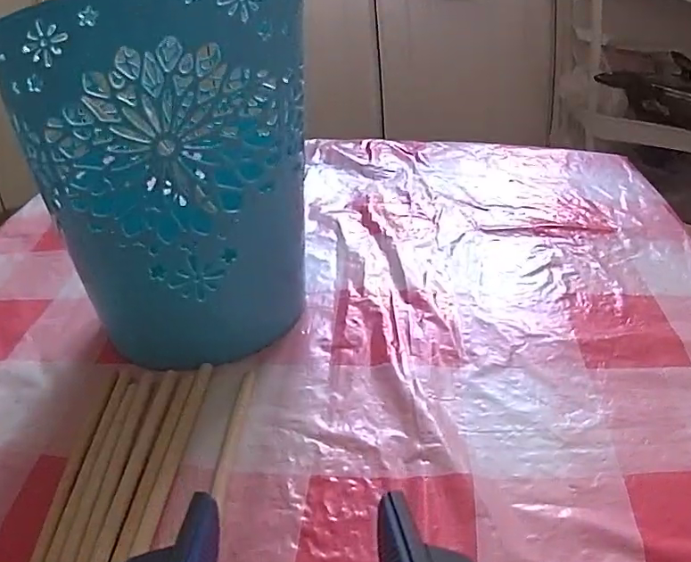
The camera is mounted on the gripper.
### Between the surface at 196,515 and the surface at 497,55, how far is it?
About 1.139 m.

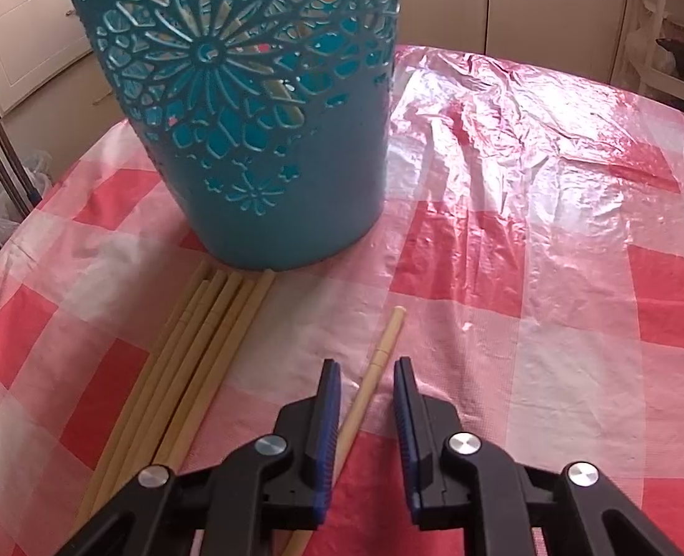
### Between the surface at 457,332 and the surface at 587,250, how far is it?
About 0.079 m.

